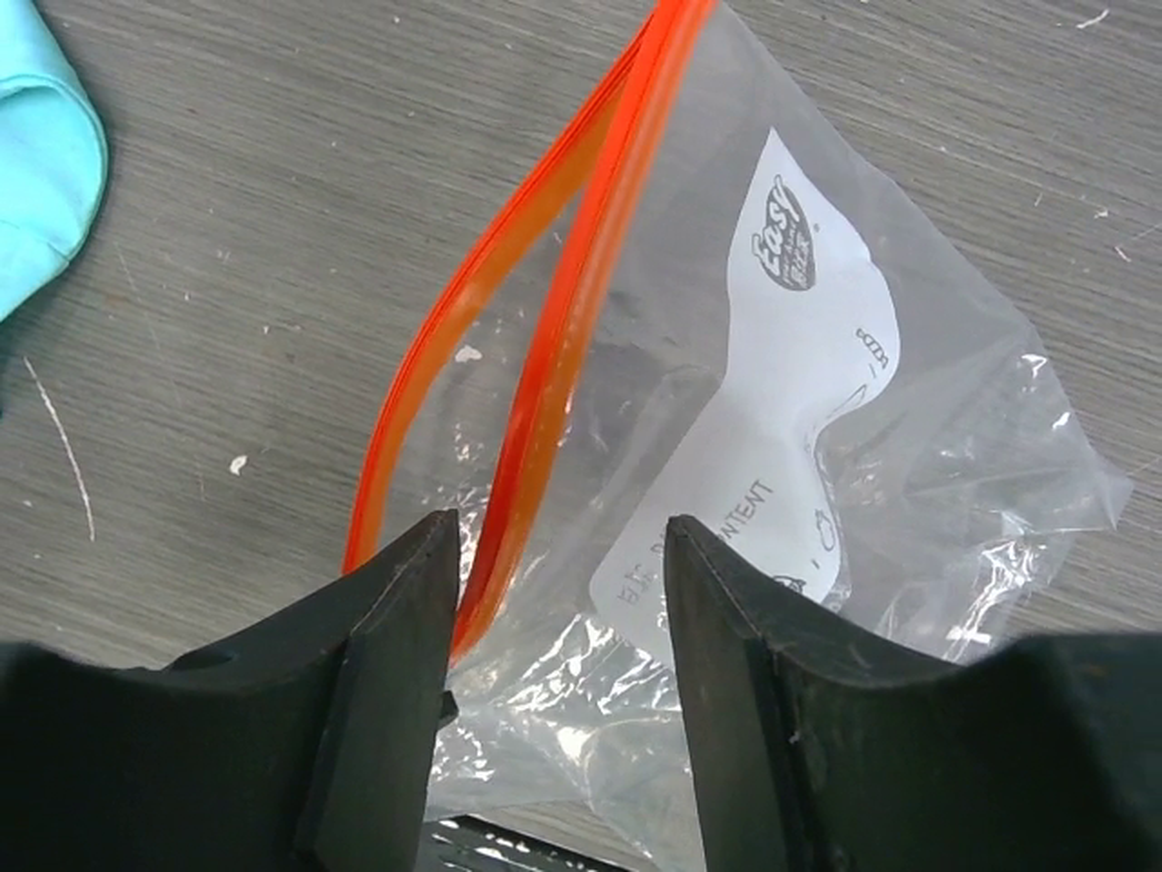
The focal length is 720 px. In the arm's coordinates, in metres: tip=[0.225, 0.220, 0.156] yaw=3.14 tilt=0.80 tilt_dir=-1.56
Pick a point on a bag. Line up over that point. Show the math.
Bag: pixel (709, 318)
Spot straight below the gripper: (573, 462)
Gap right in the image ~ 0.054 m
Gap up in the image ~ 0.057 m
Image right, in the arm's axes = (cos(yaw), sin(yaw)) = (cos(3.14), sin(3.14)) = (-1.000, 0.002)
Image up, in the arm's axes = (-sin(yaw), cos(yaw)) = (-0.002, -1.000)
Move = gap right * image right + gap up * image up = 0.054 * (-1.000, 0.002) + 0.057 * (-0.002, -1.000) = (-0.054, -0.057) m
New position = tip + move = (0.225, 0.220) + (-0.054, -0.057) = (0.171, 0.163) m
Length of the move = sqrt((-0.054)**2 + (-0.057)**2) = 0.079 m
Lined up before the move (within 0.02 m)? 0.079 >= 0.02, so no
